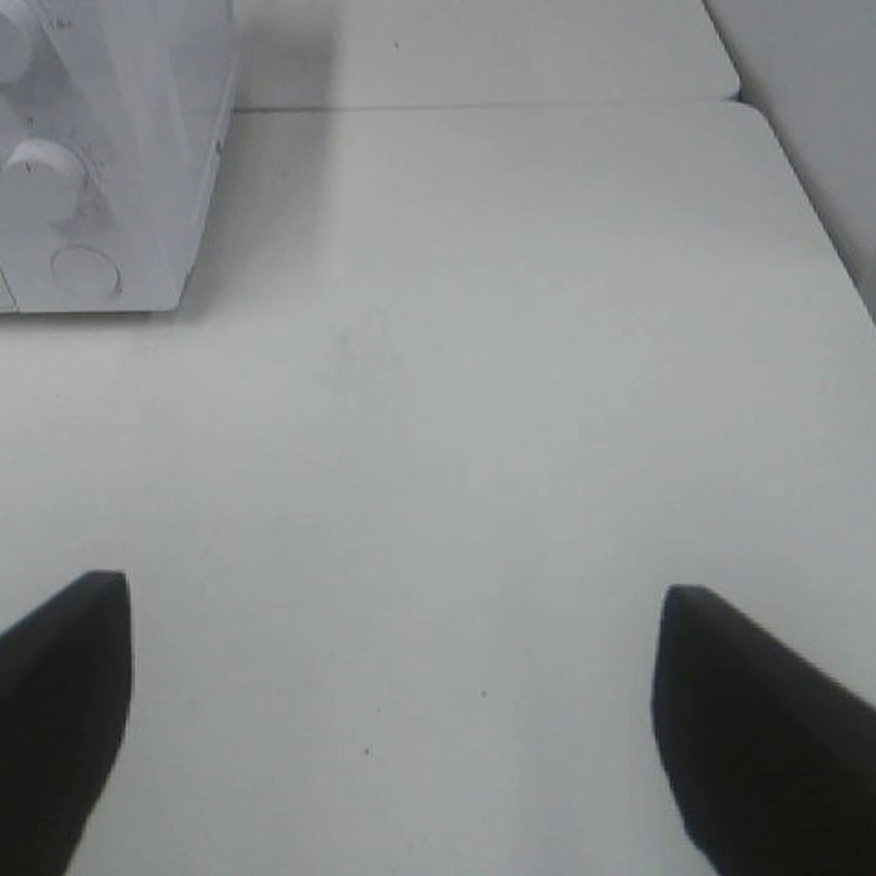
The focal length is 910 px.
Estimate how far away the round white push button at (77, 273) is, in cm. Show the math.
Actual span: about 3.6 cm
Endpoints: (53, 273), (119, 273)
Span in pixels = 119 - 53 = 66 px
Distance = focal length * actual span / span in pixels = 910 * 3.6 / 66 = 49.6 cm
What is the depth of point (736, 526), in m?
0.432
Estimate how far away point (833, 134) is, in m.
0.590
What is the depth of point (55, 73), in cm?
42.3
